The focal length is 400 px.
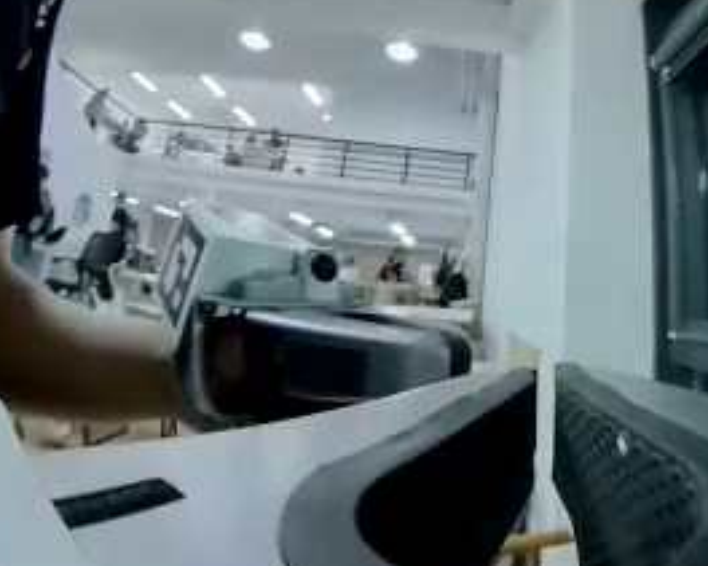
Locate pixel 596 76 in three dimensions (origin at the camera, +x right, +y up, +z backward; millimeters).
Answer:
(637, 564, -875)

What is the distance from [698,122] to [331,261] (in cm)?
109.0

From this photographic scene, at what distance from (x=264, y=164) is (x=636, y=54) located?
736.2 cm

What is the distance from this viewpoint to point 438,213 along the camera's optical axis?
6.831 meters

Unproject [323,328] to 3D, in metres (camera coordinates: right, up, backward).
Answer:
(-0.014, -0.021, -0.202)

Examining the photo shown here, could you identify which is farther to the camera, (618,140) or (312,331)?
(618,140)

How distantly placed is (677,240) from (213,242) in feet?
3.315

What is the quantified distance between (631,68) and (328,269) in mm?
1118

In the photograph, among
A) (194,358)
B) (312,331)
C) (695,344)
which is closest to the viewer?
(312,331)

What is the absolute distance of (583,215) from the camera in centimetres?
88.7

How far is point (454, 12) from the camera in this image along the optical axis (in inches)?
79.50

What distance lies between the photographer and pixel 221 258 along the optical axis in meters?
0.243

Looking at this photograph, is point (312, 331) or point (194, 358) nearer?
point (312, 331)

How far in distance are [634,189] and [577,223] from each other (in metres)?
0.191

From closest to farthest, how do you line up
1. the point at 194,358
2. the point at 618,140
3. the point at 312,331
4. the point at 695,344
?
the point at 312,331
the point at 194,358
the point at 695,344
the point at 618,140

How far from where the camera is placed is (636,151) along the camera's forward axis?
2.772ft

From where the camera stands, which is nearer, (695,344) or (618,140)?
(695,344)

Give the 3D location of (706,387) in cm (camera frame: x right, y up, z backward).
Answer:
(84.1, -33.2, -78.6)

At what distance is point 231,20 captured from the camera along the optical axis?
8.322ft

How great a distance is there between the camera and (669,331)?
799 millimetres

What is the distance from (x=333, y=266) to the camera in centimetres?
28.4

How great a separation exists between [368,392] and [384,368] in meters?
0.016

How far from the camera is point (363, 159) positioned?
282.84 inches
